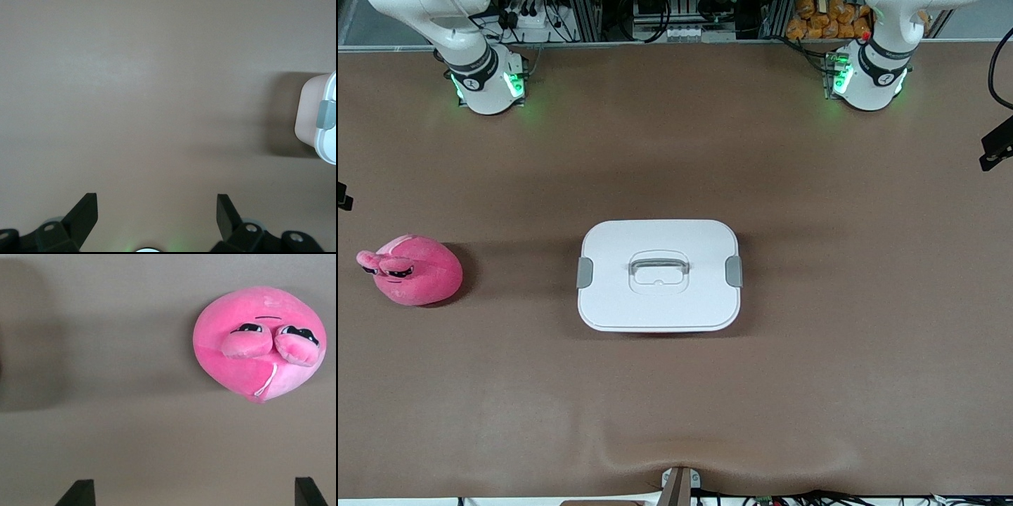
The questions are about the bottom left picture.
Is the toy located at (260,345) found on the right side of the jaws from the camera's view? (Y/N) Y
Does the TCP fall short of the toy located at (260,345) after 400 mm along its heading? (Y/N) N
